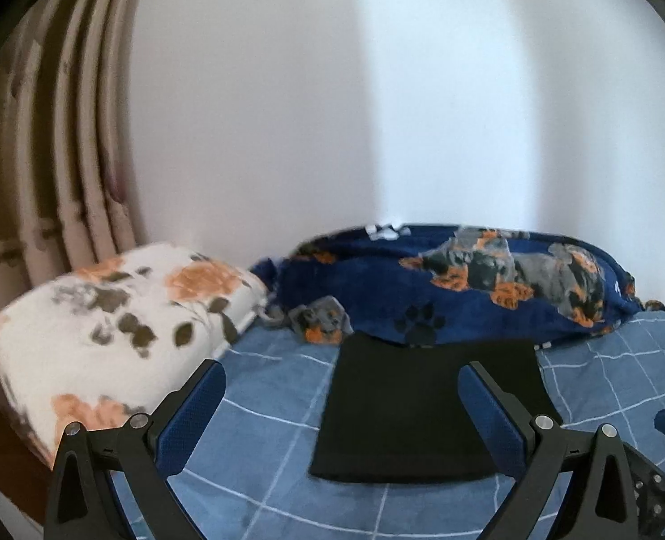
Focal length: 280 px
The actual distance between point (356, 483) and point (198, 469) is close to 19.2 centimeters.
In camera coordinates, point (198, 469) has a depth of 24.0 centimeters.
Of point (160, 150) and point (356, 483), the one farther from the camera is point (160, 150).
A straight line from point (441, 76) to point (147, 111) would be 76.9 centimeters long.
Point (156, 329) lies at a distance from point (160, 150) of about 52.0 centimeters.
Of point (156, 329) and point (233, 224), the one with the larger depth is point (233, 224).
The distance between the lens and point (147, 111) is 56.7 centimeters.
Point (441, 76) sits 41.0 centimeters from the camera.
